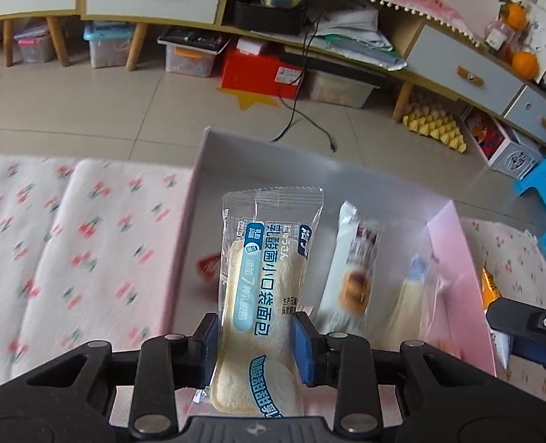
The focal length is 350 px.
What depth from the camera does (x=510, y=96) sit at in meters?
0.961

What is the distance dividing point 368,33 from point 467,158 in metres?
0.615

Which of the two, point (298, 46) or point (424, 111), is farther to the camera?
point (424, 111)

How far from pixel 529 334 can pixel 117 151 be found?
0.799 m

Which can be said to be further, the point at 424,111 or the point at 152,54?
the point at 424,111

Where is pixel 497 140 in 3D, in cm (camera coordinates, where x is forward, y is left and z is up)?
(114.6, -88.4, 32.8)

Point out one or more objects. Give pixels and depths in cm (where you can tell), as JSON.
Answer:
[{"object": "long white wrapper", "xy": [350, 271], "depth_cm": 24.7}, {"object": "pale clear bag", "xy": [411, 301]}, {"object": "clear bread packet", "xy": [265, 296]}, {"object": "pink box", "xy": [463, 259], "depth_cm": 29.0}]

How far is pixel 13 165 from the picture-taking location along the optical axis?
9.84 inches

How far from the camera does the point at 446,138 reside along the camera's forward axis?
1.137 meters

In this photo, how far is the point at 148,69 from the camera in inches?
37.23

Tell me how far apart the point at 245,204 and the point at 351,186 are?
0.569 feet

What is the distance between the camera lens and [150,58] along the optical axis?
956 mm

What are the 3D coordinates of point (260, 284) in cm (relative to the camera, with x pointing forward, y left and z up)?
(14.7, 0.5, -2.7)

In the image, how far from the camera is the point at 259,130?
89.3 cm

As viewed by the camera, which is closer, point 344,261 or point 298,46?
point 344,261

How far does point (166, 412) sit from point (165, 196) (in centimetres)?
23.2

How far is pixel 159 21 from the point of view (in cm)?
78.4

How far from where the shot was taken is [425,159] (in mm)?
1051
